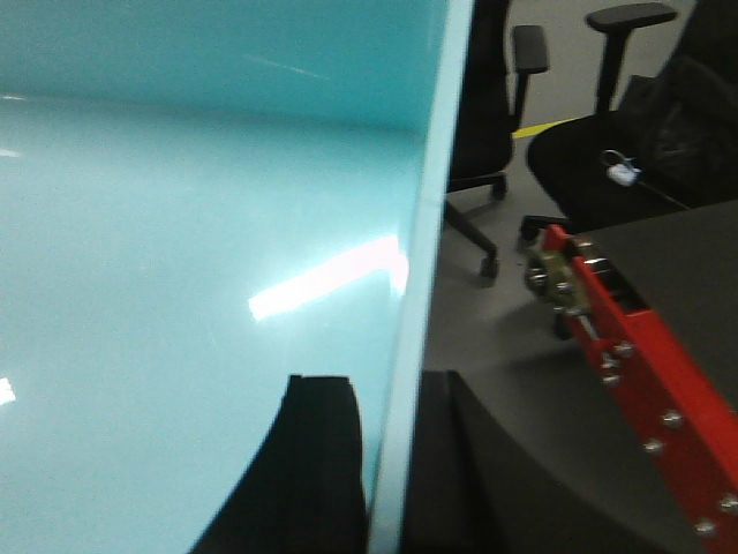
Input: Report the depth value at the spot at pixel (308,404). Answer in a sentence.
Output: Measured from the camera, the spot at pixel (308,404) is 96 millimetres away.
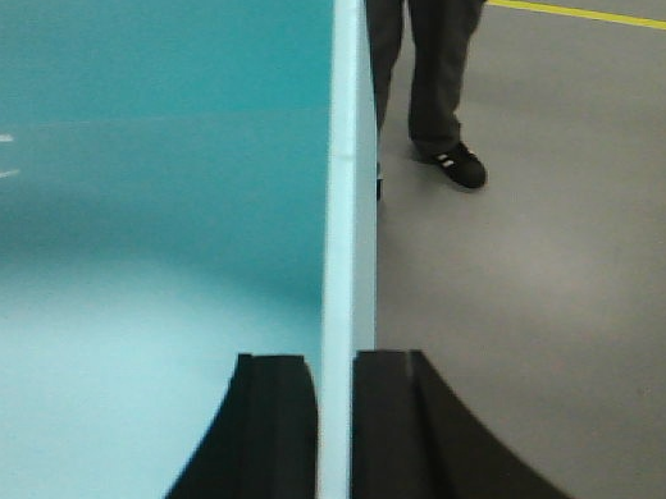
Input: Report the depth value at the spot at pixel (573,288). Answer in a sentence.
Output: Measured from the camera, the spot at pixel (573,288) is 1507 millimetres away.
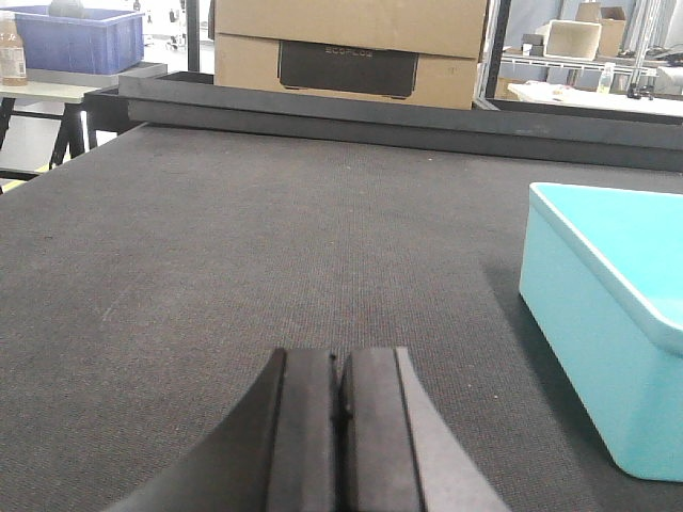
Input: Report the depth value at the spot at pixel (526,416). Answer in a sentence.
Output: Measured from the camera, the spot at pixel (526,416) is 329 millimetres away.
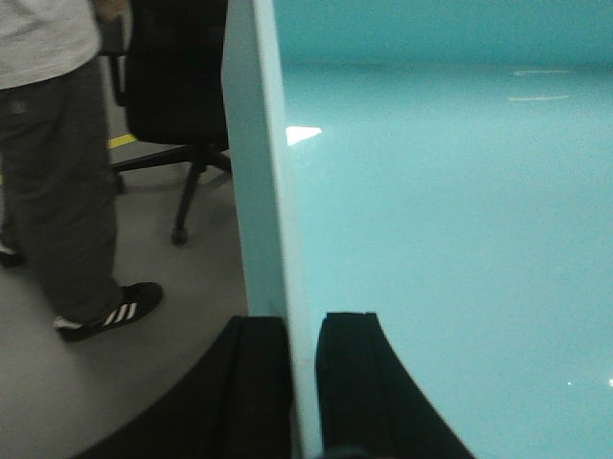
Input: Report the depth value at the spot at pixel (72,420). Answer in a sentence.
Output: Measured from the camera, the spot at pixel (72,420) is 1121 millimetres away.
